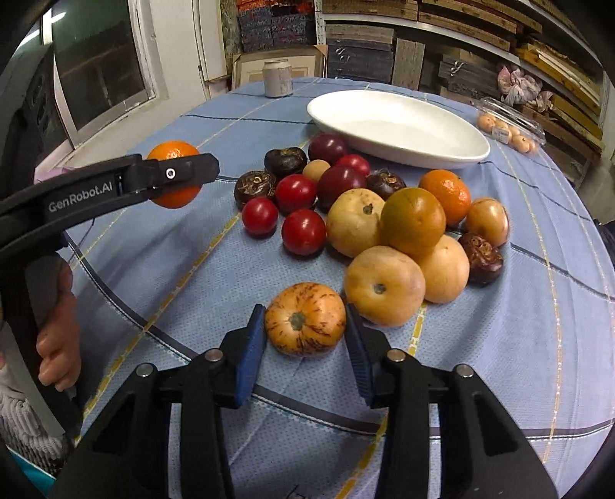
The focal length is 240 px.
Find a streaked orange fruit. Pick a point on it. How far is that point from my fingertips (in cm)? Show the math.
Where the fingertips would meet: at (305, 317), depth ≈ 12.9 cm
Streaked orange fruit: at (305, 319), depth ≈ 10.4 cm
Forward = object depth - fingertip depth = 10.4 - 12.9 = -2.5 cm
Right of the fingertips ≈ 0.0 cm
Down from the fingertips ≈ -0.6 cm
Distance = sqrt(forward^2 + right^2 + down^2) = sqrt((-2.5)^2 + 0.0^2 + (-0.6)^2) = 2.6 cm
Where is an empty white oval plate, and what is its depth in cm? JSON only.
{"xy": [400, 126], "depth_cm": 29.8}
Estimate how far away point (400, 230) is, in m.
0.116
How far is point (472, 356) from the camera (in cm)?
10.3
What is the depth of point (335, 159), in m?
0.209
